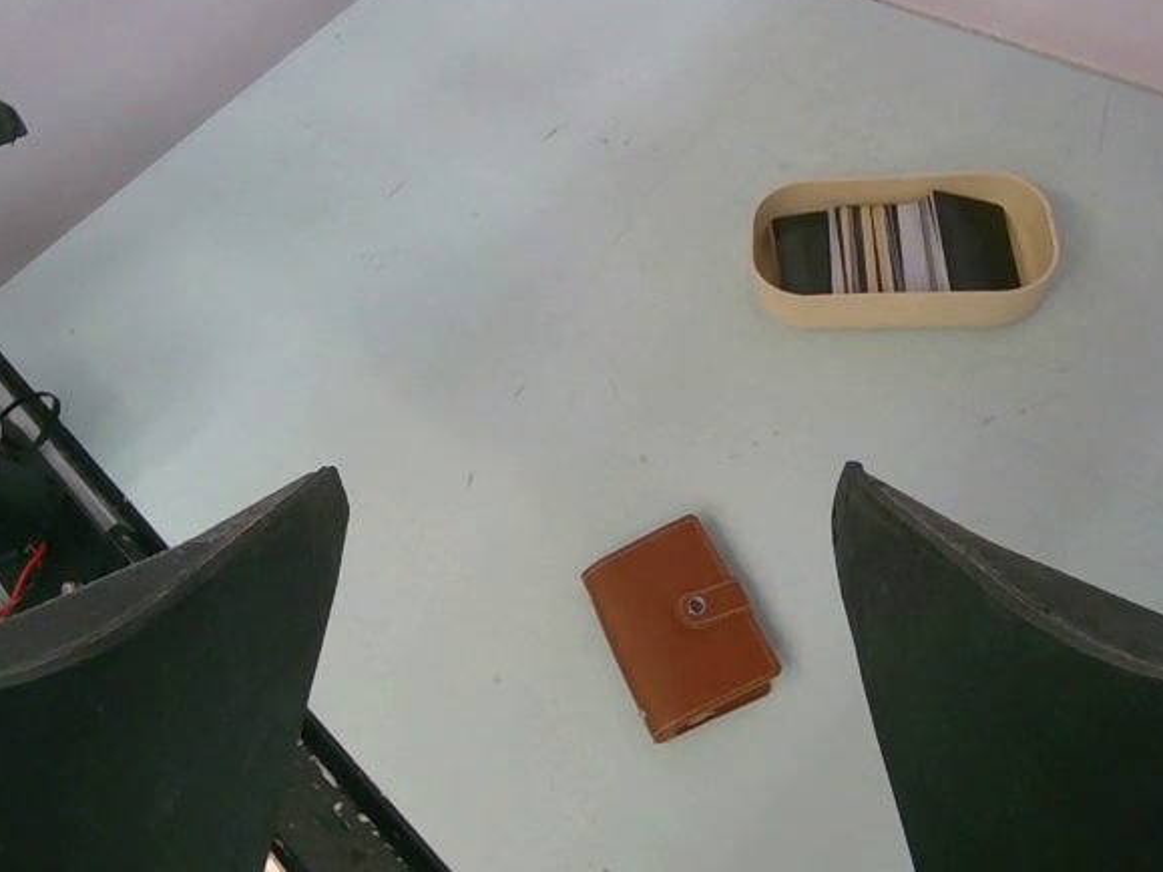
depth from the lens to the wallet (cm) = 47.1
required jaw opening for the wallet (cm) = 7.9
